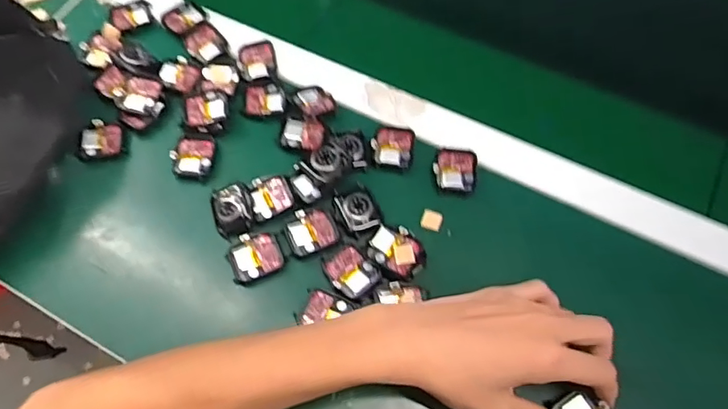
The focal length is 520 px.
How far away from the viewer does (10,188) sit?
405mm

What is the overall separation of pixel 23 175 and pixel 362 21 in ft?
1.297

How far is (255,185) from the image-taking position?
1.504ft

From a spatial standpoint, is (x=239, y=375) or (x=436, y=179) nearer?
(x=239, y=375)

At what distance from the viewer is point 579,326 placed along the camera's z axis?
1.184 feet

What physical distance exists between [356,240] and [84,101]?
291 millimetres

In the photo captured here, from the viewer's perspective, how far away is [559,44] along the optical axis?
37.24 inches

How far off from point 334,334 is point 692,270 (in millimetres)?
298

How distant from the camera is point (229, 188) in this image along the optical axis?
0.455m

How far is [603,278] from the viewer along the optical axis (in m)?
0.479

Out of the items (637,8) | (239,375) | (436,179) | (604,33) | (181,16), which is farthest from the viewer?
(604,33)

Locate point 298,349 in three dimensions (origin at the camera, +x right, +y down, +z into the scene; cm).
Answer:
(-4.6, 10.0, 35.6)

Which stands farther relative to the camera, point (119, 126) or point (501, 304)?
point (119, 126)

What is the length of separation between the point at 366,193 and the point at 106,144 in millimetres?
249

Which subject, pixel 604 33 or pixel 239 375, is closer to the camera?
pixel 239 375

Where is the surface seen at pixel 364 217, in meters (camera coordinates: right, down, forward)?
(-0.001, 0.012, 0.453)

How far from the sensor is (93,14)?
556 mm

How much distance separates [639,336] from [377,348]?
27.3cm

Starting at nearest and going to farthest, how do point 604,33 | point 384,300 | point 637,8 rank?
point 384,300 < point 637,8 < point 604,33

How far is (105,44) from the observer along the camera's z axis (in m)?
0.529

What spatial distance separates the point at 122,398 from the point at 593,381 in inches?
12.42

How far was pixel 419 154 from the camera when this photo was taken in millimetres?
481

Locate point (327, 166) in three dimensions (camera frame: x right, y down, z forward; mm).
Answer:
(-33, -33, 458)
